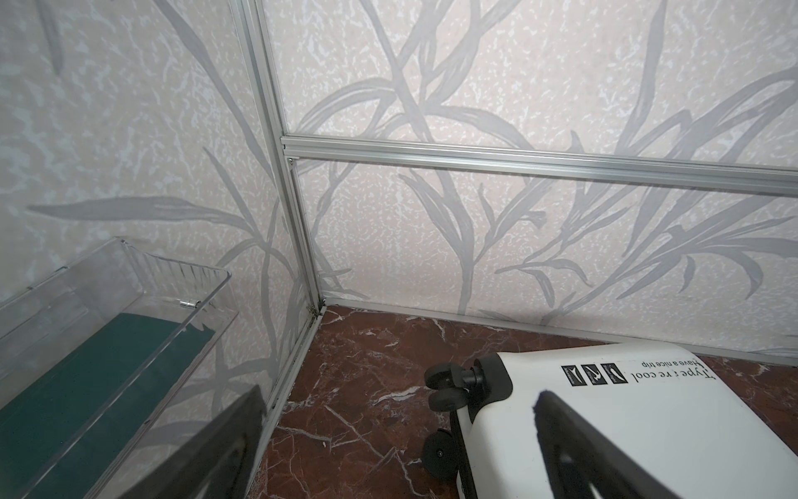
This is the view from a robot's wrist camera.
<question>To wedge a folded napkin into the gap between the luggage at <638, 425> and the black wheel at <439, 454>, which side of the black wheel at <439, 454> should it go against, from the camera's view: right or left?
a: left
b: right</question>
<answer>b</answer>
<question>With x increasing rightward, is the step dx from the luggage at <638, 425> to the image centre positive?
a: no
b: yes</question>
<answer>a</answer>
